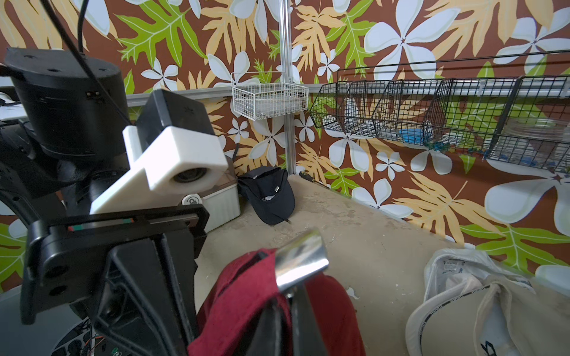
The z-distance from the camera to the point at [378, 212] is 71 centimetres.
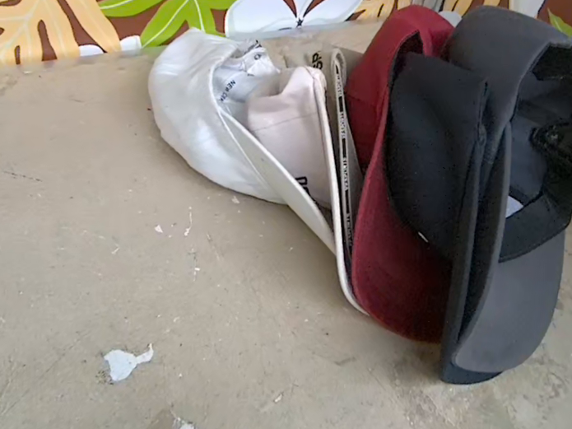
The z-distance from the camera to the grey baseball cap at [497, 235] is 30 centimetres.
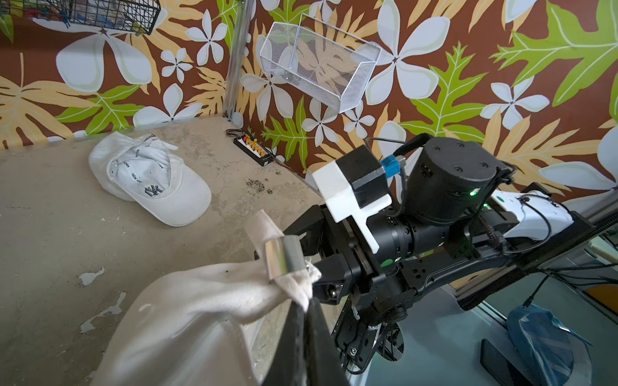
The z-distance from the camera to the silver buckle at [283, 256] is 10 centimetres.
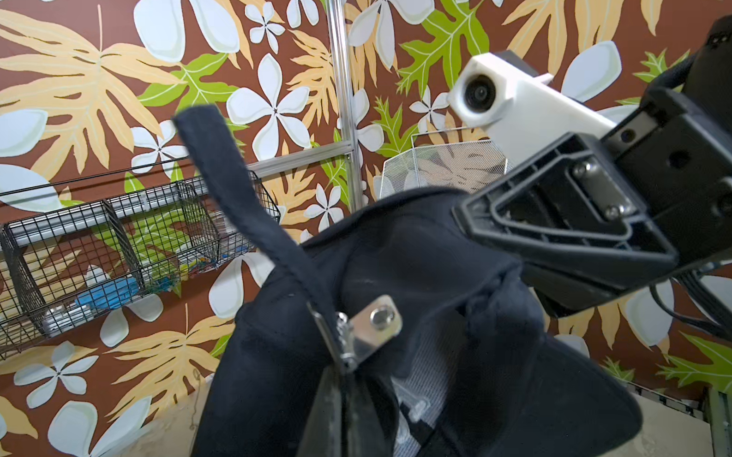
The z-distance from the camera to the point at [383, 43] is 72 centimetres.
